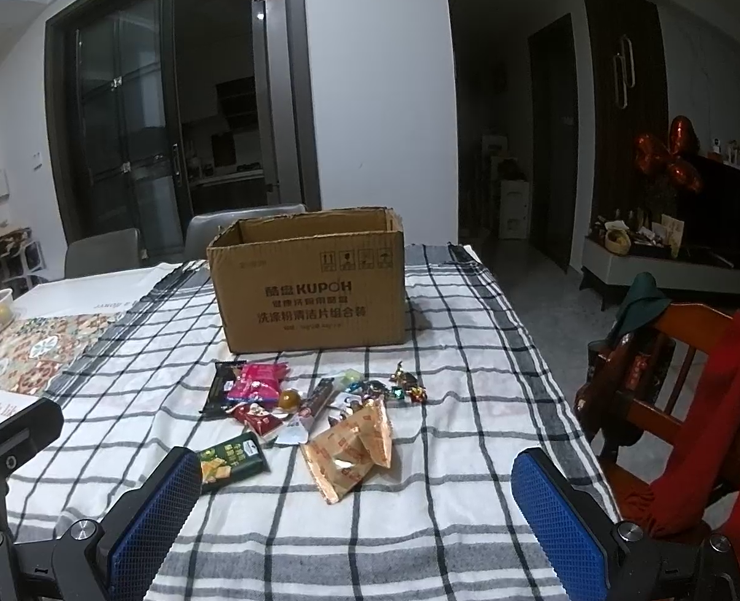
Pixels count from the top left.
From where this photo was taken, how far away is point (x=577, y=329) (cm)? 194 centimetres
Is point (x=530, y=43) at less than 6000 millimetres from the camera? Yes
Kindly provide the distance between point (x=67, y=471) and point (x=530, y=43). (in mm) 4024 millimetres
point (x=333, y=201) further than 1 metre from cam Yes
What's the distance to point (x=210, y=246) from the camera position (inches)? 17 inches
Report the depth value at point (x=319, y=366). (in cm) 45 centimetres
